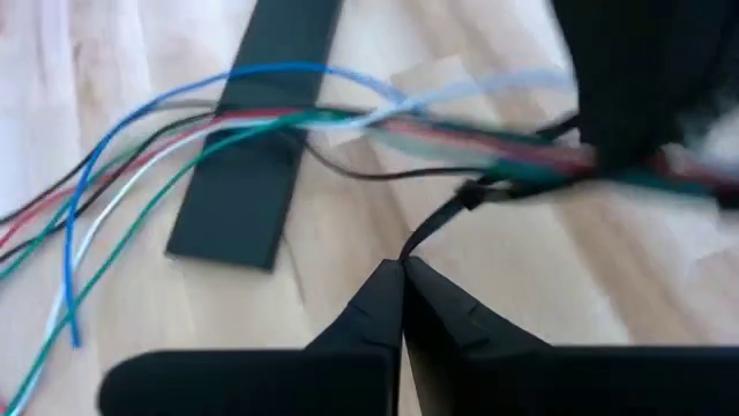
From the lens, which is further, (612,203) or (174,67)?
(174,67)

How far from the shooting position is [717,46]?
0.05m

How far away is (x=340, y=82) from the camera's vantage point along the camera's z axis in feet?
0.69

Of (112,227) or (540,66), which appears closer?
(112,227)

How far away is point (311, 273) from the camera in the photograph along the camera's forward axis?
6.77 inches

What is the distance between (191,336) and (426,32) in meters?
0.20

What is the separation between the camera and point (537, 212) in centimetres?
17.8

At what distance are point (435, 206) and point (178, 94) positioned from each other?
15.9 centimetres

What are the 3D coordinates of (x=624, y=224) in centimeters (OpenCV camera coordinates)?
(11.9, 0.6, 17.4)

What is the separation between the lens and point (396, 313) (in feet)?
0.23

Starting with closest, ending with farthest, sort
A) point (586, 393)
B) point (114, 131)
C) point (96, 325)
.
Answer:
point (586, 393) → point (96, 325) → point (114, 131)

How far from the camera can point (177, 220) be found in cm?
18.3

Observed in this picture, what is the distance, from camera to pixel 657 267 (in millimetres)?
167

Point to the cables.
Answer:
[177,138]

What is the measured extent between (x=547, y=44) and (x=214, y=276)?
220 mm

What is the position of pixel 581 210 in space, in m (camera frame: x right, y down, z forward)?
(0.100, 0.000, 0.178)

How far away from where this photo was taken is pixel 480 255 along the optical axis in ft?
0.56

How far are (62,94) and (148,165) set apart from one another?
0.08 m
